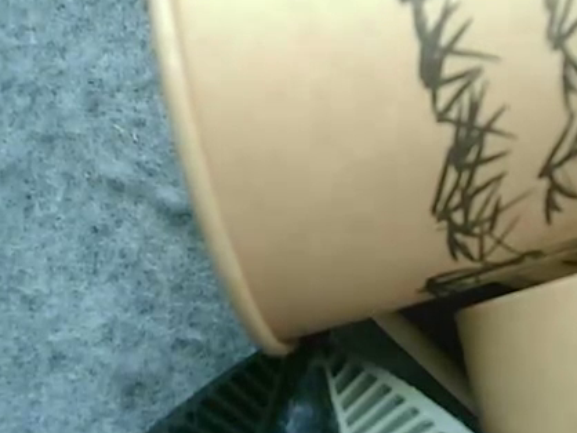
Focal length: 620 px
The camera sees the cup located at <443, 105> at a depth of 3 inches.
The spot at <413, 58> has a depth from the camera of 3 inches.
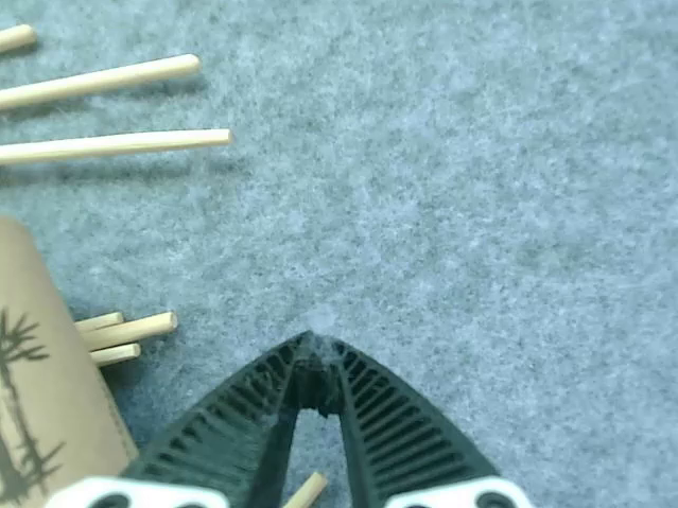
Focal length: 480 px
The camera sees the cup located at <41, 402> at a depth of 4 inches.
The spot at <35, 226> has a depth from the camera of 6 inches.
